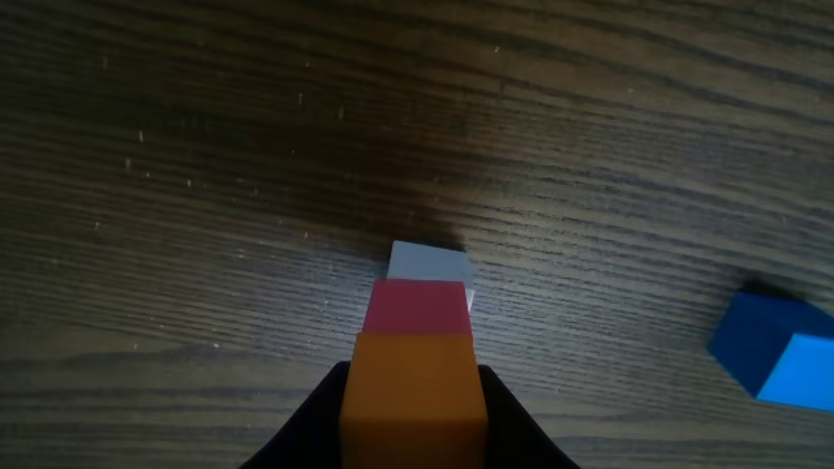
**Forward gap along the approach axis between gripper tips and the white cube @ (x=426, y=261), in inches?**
2.0 in

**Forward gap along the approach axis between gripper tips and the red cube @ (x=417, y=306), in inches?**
0.6 in

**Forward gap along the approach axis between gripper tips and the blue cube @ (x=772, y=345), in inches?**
1.5 in

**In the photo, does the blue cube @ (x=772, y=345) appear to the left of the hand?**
No

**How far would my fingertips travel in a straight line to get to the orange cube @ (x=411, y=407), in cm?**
2.3 cm

